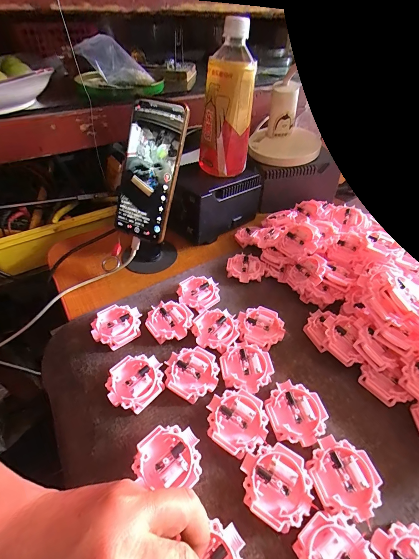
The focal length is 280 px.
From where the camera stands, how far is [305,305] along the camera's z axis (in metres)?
0.359

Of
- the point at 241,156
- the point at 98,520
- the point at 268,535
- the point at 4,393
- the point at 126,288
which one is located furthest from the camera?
the point at 4,393

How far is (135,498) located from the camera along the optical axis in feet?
0.545

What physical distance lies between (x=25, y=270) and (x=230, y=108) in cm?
42.1

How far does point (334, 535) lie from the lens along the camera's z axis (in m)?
0.195

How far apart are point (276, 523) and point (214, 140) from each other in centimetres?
43.8

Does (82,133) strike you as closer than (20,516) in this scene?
No

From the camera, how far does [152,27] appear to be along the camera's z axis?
2.153 feet

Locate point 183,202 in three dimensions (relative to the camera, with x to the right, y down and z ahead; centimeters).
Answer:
(-3.9, -11.5, 41.6)

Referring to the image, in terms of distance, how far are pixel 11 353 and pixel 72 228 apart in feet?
1.150

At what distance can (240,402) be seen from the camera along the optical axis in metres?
0.258

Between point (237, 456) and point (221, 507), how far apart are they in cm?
3.6

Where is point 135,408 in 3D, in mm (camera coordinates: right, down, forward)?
(-69, 119, 257)

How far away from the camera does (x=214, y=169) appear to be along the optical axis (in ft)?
1.409

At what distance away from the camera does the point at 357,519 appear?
20.6cm

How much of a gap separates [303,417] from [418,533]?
0.101m

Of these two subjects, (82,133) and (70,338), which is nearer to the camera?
(70,338)

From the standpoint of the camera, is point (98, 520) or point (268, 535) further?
point (268, 535)

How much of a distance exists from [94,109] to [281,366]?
0.414m

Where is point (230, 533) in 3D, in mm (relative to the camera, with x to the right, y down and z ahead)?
(15, 180, 197)

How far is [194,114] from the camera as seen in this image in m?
0.471

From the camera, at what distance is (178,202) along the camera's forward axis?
1.361ft

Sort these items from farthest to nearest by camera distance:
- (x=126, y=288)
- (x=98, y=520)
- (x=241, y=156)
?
(x=241, y=156), (x=126, y=288), (x=98, y=520)
